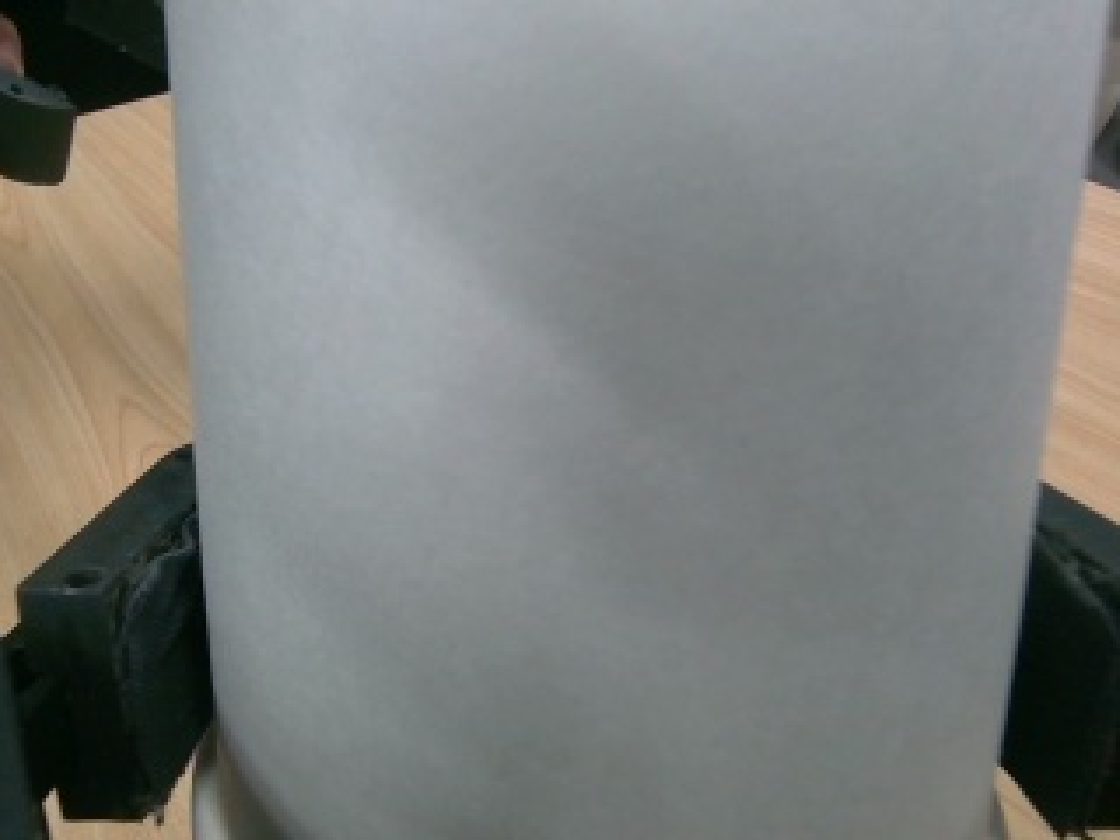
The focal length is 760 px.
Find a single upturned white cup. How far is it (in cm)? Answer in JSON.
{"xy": [621, 383], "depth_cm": 4.6}
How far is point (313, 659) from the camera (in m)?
0.057
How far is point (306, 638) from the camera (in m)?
0.056
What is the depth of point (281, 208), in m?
0.049
